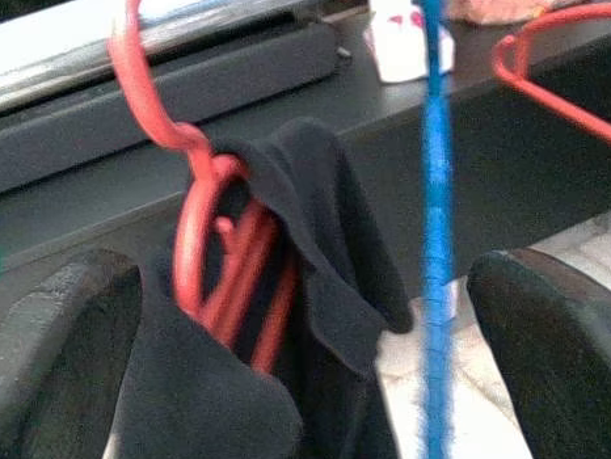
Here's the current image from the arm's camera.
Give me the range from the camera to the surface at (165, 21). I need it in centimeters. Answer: 16.5
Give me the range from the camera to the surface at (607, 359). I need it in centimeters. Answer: 6.7
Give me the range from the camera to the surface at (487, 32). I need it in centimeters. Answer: 87.0
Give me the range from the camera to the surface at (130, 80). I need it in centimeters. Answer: 16.1
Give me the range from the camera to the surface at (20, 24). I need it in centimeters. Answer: 15.3
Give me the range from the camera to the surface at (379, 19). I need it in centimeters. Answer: 79.3
